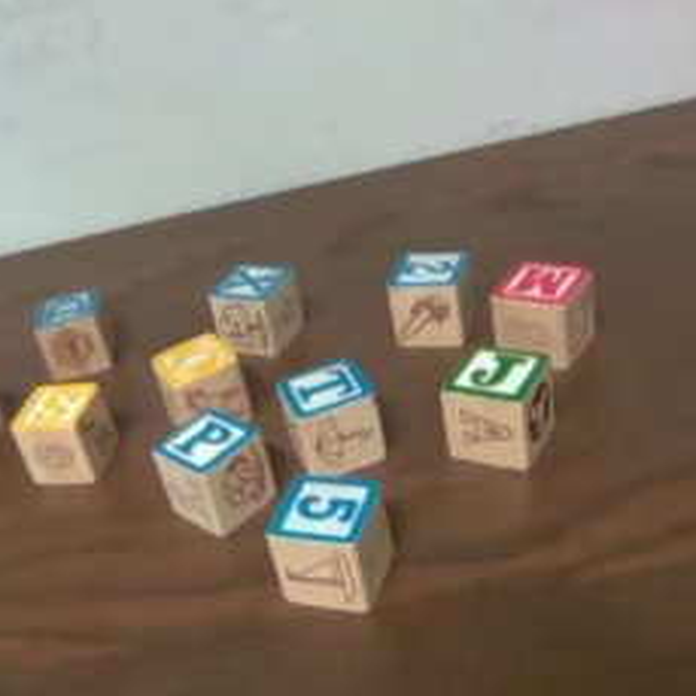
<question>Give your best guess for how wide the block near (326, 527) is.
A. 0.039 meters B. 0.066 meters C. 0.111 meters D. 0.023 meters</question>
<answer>A</answer>
